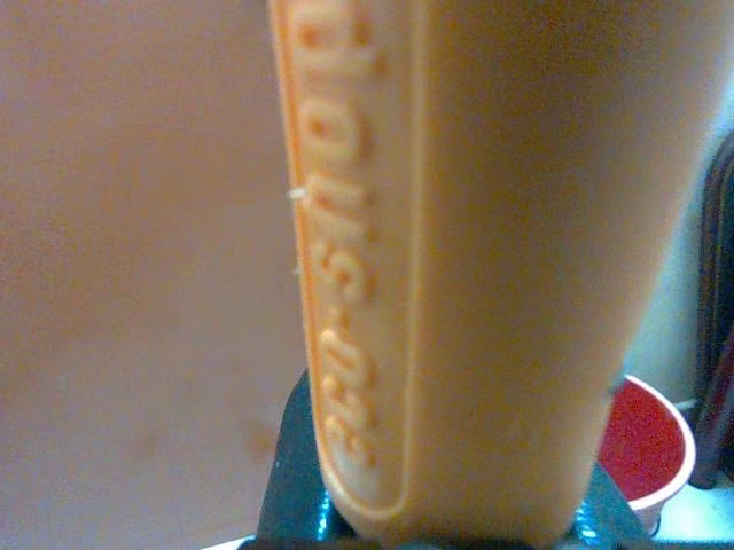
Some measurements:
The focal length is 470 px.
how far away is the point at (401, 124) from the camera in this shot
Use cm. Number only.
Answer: 4.7
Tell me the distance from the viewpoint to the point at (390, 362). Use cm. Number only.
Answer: 6.1
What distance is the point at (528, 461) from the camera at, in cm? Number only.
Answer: 6.1
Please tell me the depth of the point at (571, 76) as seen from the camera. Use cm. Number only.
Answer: 4.0
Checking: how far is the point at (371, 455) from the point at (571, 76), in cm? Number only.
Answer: 5.4
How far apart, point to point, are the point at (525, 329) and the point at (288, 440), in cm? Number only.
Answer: 4.6
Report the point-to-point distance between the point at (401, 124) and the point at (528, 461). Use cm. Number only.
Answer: 4.5
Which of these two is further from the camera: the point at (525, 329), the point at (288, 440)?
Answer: point at (288, 440)
